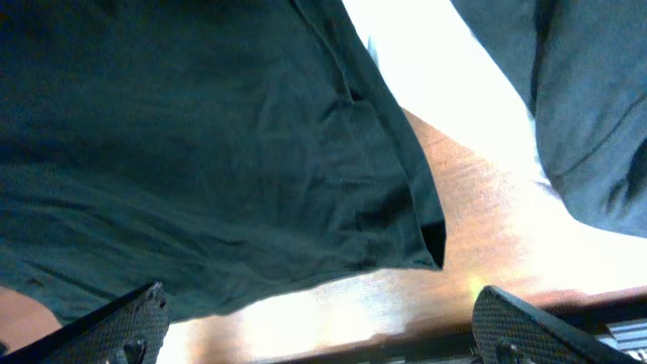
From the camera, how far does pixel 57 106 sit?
0.225 metres

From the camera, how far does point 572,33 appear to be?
0.147 metres

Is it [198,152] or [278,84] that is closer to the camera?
[278,84]

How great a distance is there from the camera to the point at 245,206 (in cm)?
26.9

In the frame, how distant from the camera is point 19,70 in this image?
0.689 feet

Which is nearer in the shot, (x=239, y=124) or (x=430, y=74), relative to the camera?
(x=430, y=74)

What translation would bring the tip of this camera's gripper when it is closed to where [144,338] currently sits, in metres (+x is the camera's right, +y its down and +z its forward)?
(-0.045, 0.005, -0.012)

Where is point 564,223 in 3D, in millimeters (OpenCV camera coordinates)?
(182, 32, 242)

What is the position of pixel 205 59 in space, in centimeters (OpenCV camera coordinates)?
(-6.7, -7.1, 19.0)

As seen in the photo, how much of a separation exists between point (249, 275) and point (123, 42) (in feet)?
0.761

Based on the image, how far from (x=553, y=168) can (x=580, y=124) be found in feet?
0.108

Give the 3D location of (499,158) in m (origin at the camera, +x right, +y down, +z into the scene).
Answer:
(0.116, -0.015, 0.210)

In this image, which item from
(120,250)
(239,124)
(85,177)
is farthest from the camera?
(120,250)

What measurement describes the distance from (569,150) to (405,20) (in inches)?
4.65

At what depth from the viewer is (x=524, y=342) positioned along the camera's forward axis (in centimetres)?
7.3

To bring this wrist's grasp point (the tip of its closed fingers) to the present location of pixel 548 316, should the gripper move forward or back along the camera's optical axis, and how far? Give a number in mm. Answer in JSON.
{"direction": "back", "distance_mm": 24}

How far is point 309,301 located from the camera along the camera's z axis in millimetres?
360

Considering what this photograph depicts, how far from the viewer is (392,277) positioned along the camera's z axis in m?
0.311

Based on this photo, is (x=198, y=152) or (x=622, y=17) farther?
(x=198, y=152)

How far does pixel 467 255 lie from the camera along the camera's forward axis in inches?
10.93

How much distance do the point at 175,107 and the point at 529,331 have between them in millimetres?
216

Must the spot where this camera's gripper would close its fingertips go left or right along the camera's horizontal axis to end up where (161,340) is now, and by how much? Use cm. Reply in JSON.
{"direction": "left", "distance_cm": 4.6}

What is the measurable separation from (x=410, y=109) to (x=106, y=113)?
0.667 ft

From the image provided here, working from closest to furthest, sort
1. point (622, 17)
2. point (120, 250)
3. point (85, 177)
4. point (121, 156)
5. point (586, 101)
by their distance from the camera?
point (622, 17)
point (586, 101)
point (121, 156)
point (85, 177)
point (120, 250)

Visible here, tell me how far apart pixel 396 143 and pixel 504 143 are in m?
0.066

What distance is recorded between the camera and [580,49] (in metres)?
0.150

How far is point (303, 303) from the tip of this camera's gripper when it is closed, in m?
0.289
